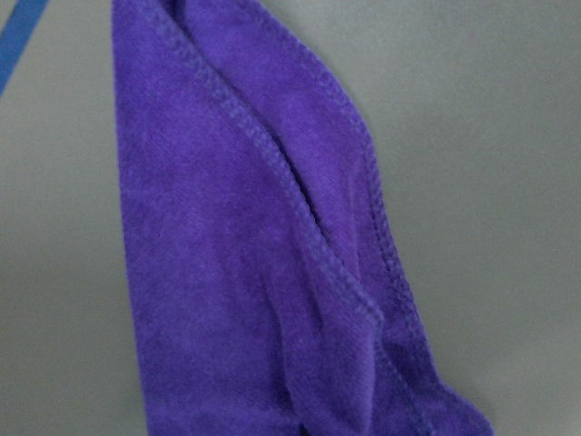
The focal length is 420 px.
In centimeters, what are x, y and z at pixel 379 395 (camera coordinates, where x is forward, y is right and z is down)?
(15.8, 3.3, 6.7)

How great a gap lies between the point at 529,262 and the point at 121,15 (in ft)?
0.560

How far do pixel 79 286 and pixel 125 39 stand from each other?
0.092 meters

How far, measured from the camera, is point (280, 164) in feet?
0.486

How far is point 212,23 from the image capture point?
0.148 metres

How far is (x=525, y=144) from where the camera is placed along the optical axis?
0.488 ft

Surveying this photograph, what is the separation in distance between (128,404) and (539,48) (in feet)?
0.655

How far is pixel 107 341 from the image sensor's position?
0.524ft

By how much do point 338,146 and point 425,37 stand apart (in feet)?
0.157

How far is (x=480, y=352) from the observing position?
0.156 meters

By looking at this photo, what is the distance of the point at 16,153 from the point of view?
6.01 inches

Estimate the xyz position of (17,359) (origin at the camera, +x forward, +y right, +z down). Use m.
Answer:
(0.161, -0.106, 0.055)

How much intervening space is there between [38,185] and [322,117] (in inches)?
4.20

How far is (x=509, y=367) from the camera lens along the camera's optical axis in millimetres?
157

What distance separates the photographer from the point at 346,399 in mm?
153

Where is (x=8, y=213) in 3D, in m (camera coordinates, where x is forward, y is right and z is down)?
(0.155, -0.105, -0.001)

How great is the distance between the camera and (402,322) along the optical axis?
0.508 ft

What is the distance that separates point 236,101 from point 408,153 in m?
0.064
